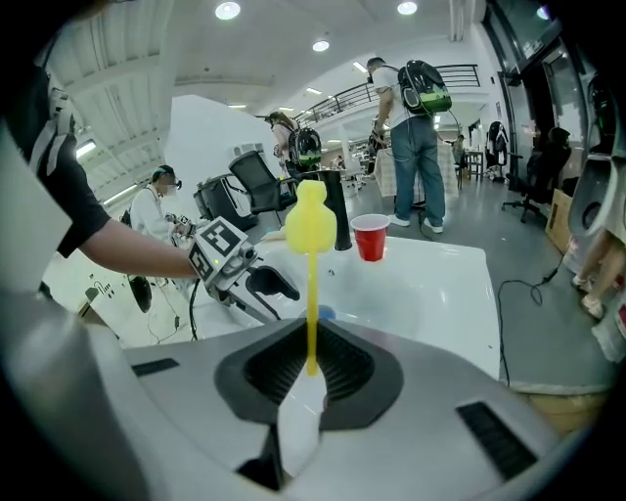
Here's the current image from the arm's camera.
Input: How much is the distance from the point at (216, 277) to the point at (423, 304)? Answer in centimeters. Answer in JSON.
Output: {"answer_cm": 31.2}
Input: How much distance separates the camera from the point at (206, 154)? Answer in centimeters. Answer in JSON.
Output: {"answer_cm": 249.4}
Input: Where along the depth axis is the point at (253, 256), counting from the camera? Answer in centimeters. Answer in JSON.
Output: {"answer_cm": 25.9}
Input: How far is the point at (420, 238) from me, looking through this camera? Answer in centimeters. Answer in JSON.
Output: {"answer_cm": 113.0}
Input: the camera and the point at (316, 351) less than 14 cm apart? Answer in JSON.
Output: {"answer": true}
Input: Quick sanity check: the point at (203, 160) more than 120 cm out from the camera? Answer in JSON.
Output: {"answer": true}
